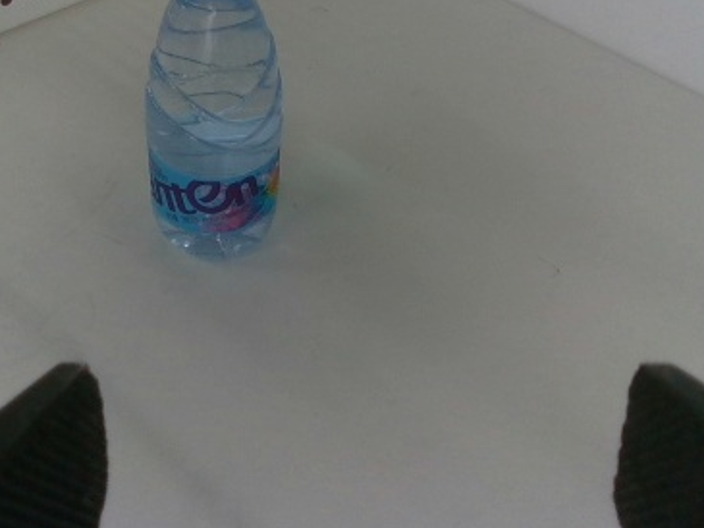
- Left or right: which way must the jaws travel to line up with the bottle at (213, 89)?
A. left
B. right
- A
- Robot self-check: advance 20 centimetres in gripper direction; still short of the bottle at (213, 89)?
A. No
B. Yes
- B
